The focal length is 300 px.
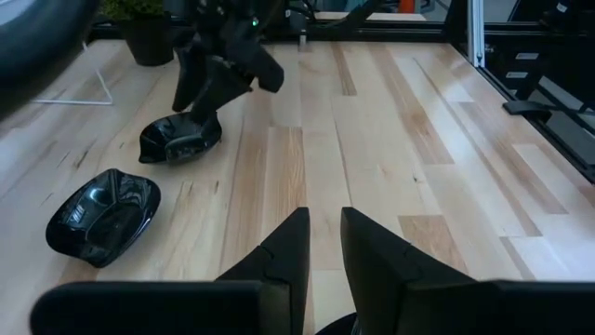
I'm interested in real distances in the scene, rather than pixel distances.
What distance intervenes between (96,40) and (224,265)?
0.577m

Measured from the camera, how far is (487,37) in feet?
1.922

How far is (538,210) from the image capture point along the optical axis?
0.965 ft

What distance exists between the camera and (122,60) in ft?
1.705

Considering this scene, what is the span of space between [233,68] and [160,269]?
0.196 m

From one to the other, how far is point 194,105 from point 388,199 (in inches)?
8.96

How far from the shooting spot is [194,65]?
0.325m

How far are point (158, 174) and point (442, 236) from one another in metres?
0.291

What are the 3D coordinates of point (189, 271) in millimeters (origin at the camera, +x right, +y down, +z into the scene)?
(-89, 82, 243)

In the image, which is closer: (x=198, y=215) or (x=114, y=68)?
(x=198, y=215)

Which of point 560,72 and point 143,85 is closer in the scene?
point 143,85

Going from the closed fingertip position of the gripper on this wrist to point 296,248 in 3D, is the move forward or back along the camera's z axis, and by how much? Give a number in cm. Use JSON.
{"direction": "back", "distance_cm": 3.6}

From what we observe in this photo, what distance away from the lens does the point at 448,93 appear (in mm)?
458

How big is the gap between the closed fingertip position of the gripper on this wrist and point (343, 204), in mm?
190

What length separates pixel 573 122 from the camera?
39.4 cm

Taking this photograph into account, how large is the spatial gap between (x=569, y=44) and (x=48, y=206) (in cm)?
88.3

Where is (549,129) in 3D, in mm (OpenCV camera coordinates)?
(327, -53, 389)

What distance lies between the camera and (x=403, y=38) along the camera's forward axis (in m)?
0.598

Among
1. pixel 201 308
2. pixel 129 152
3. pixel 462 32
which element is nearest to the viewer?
pixel 201 308

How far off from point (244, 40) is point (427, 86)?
1.042 ft

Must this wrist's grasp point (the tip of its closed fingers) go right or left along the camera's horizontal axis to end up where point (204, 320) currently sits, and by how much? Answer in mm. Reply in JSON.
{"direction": "left", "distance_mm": 21}

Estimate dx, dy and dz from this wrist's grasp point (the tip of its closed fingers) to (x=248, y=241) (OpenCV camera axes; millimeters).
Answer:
(-55, 43, 155)

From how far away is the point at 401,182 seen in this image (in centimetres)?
31.9

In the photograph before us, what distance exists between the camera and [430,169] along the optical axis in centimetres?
33.4

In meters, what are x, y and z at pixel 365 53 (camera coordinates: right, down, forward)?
(0.124, -0.218, 0.560)

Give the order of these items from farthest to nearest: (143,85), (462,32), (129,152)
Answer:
(462,32)
(143,85)
(129,152)

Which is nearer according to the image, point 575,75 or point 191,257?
point 191,257
